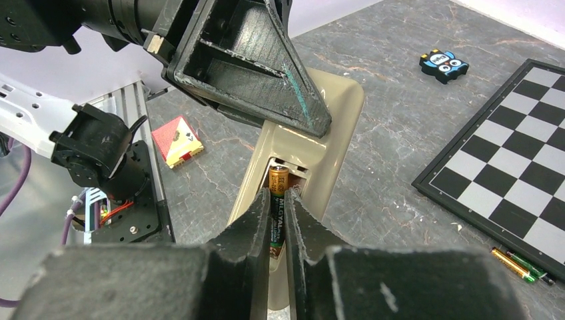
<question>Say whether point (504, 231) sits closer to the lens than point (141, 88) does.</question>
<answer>Yes</answer>
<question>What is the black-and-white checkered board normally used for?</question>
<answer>It is normally used for playing board games such as chess or checkers.</answer>
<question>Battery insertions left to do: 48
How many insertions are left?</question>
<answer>There are 48 battery insertions left.</answer>
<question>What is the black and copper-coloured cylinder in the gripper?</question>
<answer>It is a battery.</answer>
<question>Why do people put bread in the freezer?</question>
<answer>Freezing bread keeps it from going mouldy, so it lasts longer.</answer>
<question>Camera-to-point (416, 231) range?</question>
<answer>35 cm</answer>
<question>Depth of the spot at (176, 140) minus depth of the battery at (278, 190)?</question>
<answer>35 cm</answer>
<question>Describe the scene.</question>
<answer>A black gripper holds a battery at a beige object, which another robot arm is also touching. They are over a grey tabletop with a checkered board, a small dark blue item with a cartoon face, and a red and yellow item. Two more cylinders, one orange-tipped and one green, lie near the board.</answer>
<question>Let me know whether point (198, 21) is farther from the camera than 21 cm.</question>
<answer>No</answer>
